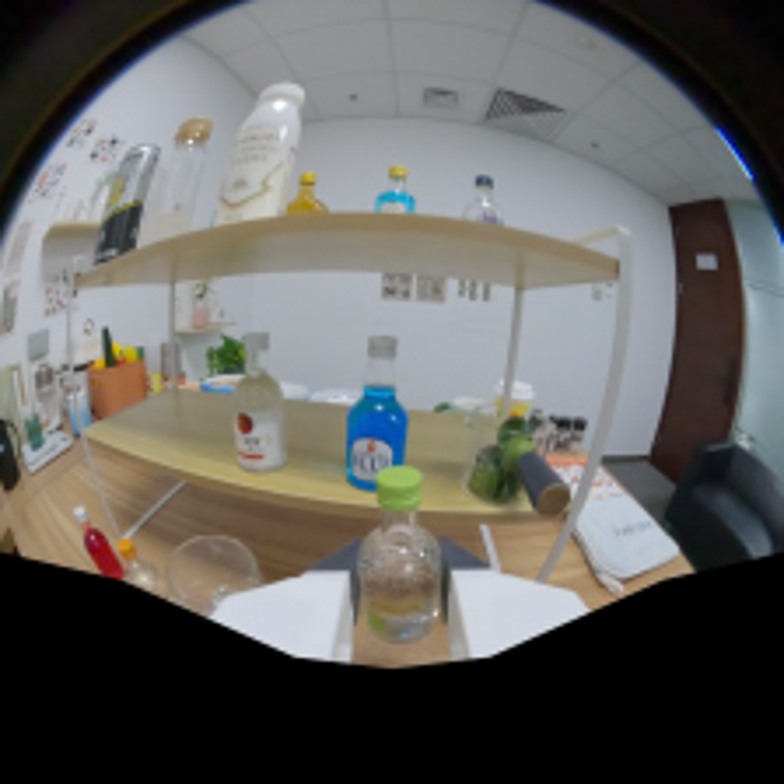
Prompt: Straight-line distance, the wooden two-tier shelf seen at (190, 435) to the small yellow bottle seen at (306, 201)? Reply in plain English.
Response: Measured point to point, the wooden two-tier shelf seen at (190, 435) and the small yellow bottle seen at (306, 201) are 10.0 in apart.

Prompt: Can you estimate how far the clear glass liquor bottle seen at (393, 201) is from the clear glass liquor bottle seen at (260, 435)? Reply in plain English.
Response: The 3D distance between the clear glass liquor bottle seen at (260, 435) and the clear glass liquor bottle seen at (393, 201) comes to 8.9 in.

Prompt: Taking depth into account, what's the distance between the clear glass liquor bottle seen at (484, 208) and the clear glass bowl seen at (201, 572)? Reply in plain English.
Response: A straight line from the clear glass liquor bottle seen at (484, 208) to the clear glass bowl seen at (201, 572) would be 14.8 in long.

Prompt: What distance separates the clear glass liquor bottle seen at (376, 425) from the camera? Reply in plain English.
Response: The distance between the lens and the clear glass liquor bottle seen at (376, 425) is 7.3 in.

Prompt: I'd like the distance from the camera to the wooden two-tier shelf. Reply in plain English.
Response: The z-distance from the camera to the wooden two-tier shelf is 9.6 in.

